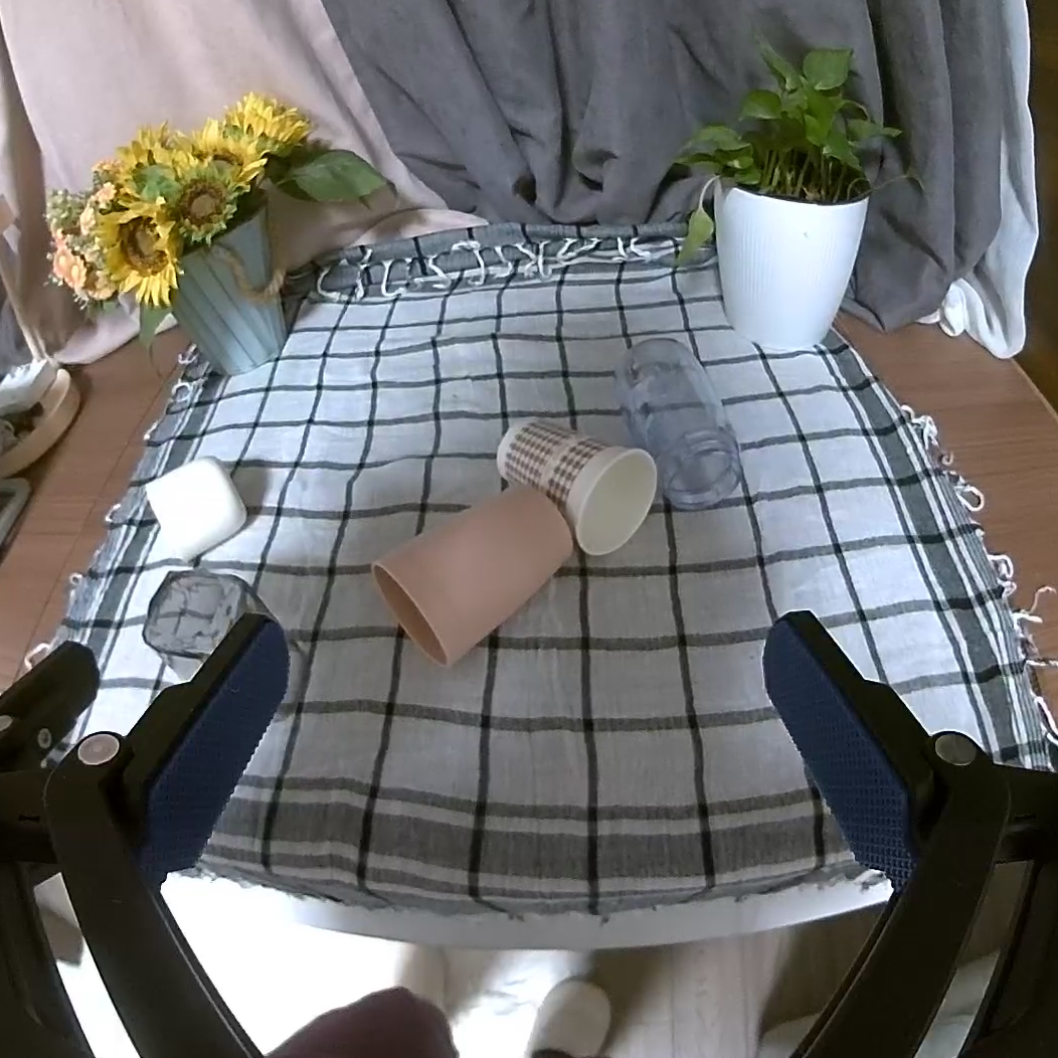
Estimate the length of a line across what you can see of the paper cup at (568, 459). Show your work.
Real size ~ 10.6 cm
Edges: (525, 420), (640, 524)
Size in the image = sqrt((640 - 525)**2 + (524 - 420)**2) = 155 px
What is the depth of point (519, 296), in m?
0.658
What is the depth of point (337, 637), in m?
0.381
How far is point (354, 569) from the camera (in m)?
0.421
